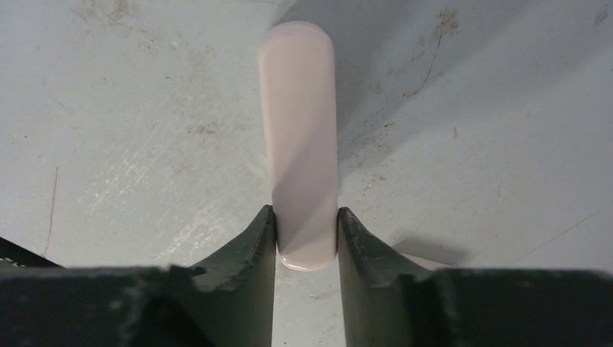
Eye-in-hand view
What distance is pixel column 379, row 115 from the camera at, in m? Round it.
0.16

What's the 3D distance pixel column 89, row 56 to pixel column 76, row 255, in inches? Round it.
5

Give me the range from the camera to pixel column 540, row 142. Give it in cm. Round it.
17

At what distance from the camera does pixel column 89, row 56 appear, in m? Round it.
0.14

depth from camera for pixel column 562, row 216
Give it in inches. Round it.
8

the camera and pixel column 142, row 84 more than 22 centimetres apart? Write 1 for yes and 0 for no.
0

